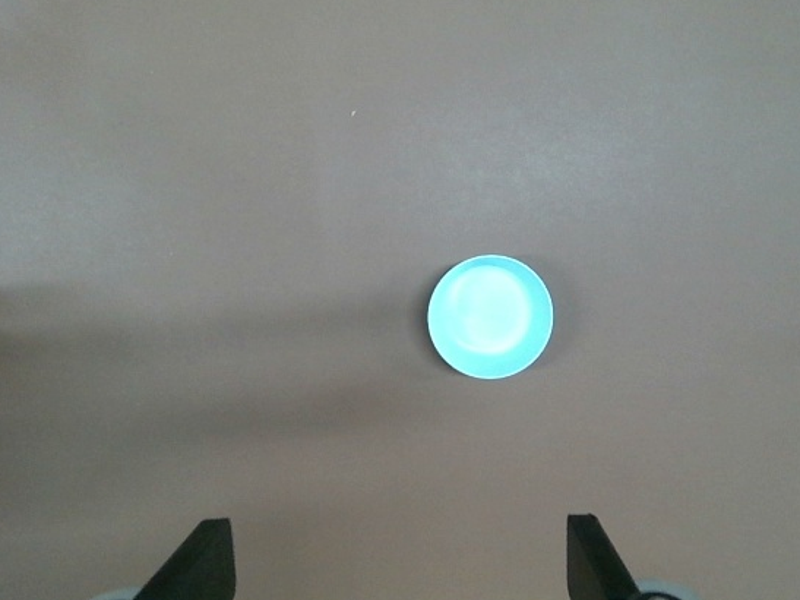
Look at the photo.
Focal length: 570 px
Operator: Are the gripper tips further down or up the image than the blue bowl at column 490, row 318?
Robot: The gripper tips are further down in the image.
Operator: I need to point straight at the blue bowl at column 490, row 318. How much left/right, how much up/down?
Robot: Correction is 6.8 cm right and 1.3 cm up.
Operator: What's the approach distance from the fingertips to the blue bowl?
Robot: 41.5 cm ahead.
